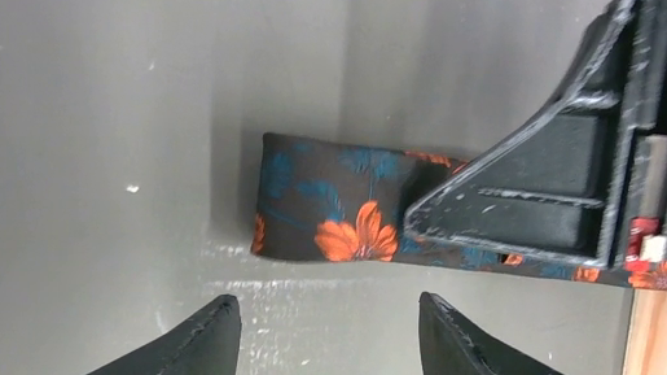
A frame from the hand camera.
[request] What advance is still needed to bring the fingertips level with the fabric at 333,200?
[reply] That'd be 5.9 centimetres.
